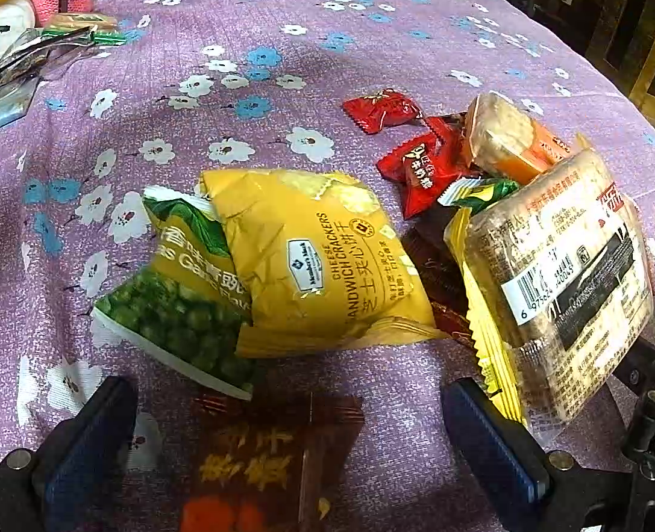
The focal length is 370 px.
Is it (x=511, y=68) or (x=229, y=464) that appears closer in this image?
(x=229, y=464)

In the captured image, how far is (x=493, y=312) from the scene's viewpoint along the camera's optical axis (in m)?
0.092

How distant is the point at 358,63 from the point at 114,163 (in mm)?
177

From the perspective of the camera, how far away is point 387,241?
109mm

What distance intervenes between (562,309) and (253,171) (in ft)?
0.345

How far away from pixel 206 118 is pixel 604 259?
7.57 inches

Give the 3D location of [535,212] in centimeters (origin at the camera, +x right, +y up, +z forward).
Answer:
(5.9, 1.5, 9.1)

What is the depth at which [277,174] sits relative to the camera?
0.118m

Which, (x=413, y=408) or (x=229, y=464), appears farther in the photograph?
(x=413, y=408)

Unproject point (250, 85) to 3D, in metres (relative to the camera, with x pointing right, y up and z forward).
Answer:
(-0.045, 0.112, 0.206)

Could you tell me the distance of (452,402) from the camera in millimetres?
102

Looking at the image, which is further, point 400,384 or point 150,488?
point 400,384

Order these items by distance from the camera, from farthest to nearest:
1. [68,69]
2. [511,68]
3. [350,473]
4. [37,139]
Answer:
[511,68]
[68,69]
[37,139]
[350,473]

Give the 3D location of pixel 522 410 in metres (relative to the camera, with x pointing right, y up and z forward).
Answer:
(0.059, -0.042, 0.093)

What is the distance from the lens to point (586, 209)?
3.80 inches

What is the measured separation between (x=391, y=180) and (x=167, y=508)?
0.517 feet

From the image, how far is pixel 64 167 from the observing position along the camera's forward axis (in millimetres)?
154

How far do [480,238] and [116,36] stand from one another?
34.8 centimetres

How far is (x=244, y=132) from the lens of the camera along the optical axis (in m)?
0.178

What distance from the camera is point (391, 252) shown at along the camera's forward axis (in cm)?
10.7

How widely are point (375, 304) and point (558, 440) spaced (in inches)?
3.49

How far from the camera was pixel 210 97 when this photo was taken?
0.196 meters

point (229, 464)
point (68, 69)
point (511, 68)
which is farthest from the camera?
point (511, 68)
